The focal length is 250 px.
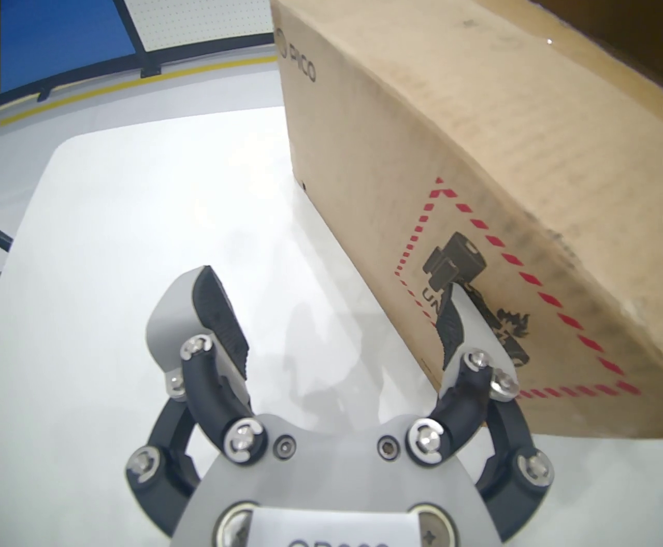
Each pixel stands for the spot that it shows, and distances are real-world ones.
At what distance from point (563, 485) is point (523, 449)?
0.608 ft

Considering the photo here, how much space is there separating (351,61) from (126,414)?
0.272m

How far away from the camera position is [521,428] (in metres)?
0.073

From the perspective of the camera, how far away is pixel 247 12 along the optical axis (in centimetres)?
152.4

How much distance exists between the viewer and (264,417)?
0.205 ft

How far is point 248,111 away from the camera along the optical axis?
0.356 meters

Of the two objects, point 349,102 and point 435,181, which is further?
point 349,102

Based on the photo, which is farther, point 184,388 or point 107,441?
point 107,441

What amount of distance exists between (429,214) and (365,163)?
0.052 meters

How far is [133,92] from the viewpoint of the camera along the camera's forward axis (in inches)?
57.63

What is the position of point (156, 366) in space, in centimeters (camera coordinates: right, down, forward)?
(-14.8, 7.6, 19.4)

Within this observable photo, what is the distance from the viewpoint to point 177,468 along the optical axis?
0.068 metres

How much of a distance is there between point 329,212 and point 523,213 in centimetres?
17.5

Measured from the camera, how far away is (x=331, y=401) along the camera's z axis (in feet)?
0.614

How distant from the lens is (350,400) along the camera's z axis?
18.8cm

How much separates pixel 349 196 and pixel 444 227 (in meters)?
0.087

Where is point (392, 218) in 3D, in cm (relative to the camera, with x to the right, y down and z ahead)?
(3.1, -3.1, 14.1)

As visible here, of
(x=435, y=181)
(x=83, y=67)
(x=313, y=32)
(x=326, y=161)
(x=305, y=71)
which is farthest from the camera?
(x=83, y=67)

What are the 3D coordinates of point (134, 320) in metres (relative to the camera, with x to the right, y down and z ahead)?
(-0.181, 0.042, 0.211)

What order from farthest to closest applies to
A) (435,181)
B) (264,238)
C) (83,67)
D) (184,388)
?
(83,67), (264,238), (435,181), (184,388)

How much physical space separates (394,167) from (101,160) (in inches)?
15.59

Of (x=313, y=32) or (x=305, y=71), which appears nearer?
(x=313, y=32)

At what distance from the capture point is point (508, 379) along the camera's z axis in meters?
0.081
